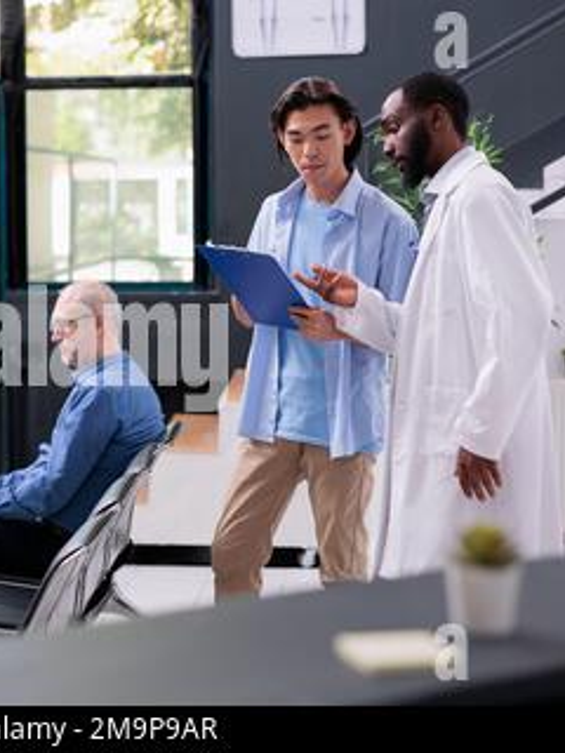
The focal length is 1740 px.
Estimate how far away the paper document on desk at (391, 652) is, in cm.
117.7
